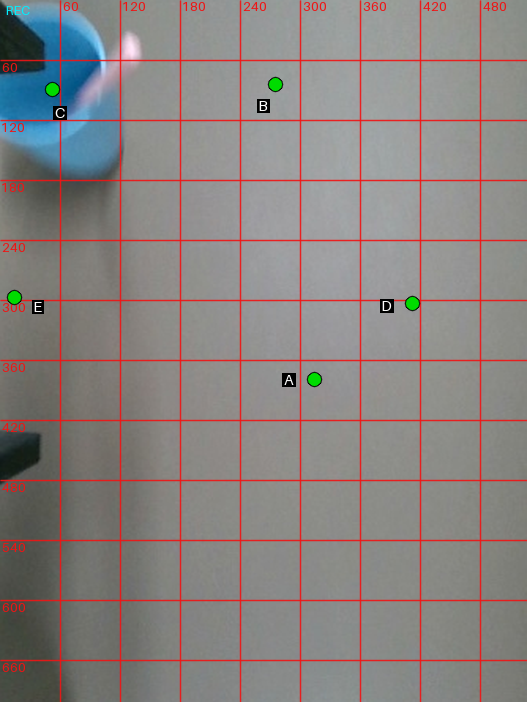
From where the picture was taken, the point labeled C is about 38 centimetres away.
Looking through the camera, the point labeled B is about 44 centimetres away.
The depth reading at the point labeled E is 43 centimetres.
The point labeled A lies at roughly 43 centimetres from the camera.
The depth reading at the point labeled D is 43 centimetres.
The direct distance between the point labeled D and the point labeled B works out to 19 centimetres.
